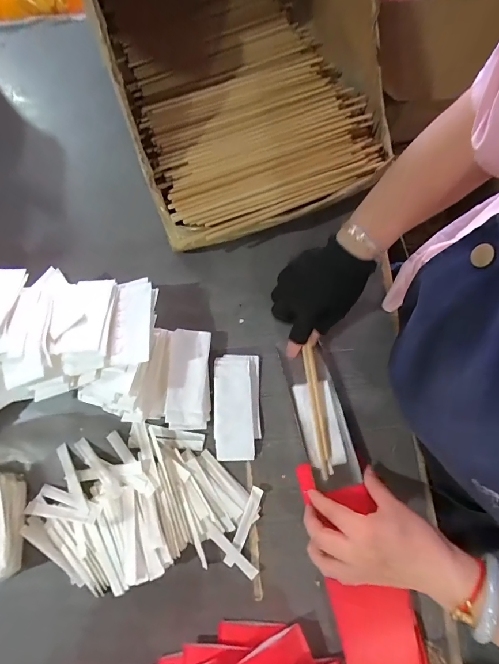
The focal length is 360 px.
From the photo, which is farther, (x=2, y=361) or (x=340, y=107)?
(x=340, y=107)

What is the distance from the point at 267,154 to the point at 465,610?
0.50 meters

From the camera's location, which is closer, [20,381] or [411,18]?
[20,381]

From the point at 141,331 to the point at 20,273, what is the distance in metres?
0.19

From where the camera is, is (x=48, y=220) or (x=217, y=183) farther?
(x=48, y=220)

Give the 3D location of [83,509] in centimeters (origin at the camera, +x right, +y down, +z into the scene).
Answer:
(-18.6, 19.9, 40.5)

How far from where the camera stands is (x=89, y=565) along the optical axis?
0.40m

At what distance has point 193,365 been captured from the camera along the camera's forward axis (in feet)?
1.43

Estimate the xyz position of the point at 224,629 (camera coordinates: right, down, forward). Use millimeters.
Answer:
(-27, 325, 394)

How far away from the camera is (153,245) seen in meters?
0.49

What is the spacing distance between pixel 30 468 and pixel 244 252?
37.9cm

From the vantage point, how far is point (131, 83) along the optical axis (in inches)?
21.21

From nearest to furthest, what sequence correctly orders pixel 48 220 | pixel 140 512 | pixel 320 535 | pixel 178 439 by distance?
pixel 320 535
pixel 140 512
pixel 178 439
pixel 48 220

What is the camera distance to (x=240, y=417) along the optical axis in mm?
438

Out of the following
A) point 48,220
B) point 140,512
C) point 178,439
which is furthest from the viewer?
point 48,220

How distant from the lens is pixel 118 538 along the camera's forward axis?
39.1 centimetres

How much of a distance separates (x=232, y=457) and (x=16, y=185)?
484 millimetres

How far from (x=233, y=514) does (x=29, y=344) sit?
0.962 feet

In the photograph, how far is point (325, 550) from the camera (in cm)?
35.4

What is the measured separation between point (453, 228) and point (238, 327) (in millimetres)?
283

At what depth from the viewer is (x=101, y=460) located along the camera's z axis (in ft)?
1.40

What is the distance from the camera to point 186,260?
1.592 ft

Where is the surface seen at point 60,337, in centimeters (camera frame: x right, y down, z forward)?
(-20.2, 0.6, 38.7)
